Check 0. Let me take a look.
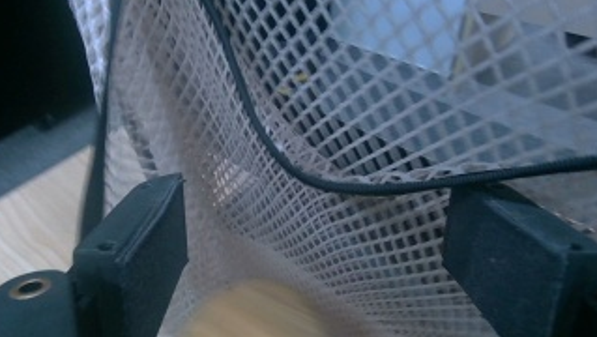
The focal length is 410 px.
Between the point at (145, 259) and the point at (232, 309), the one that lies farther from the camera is the point at (232, 309).
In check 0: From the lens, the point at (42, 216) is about forty-three centimetres away.
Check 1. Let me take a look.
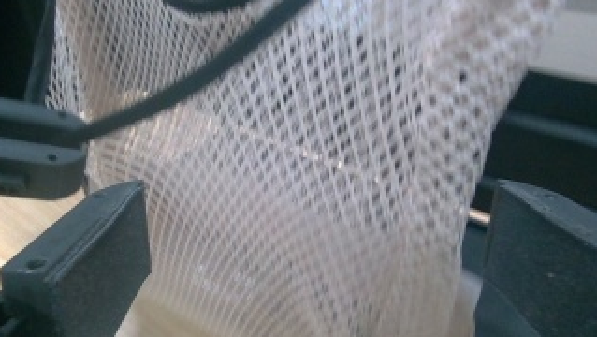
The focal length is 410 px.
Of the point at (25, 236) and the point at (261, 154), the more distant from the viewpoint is the point at (25, 236).
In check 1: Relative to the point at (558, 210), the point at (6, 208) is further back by thirty-three centimetres.
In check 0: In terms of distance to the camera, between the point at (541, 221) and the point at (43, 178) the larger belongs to the point at (43, 178).
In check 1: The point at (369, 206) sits eighteen centimetres from the camera.
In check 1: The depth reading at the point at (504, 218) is nine centimetres.
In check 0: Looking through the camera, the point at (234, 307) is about thirty-four centimetres away.
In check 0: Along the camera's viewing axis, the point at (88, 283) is six centimetres out.
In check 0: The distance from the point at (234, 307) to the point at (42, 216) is twenty-five centimetres.
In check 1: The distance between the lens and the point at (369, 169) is seventeen centimetres.
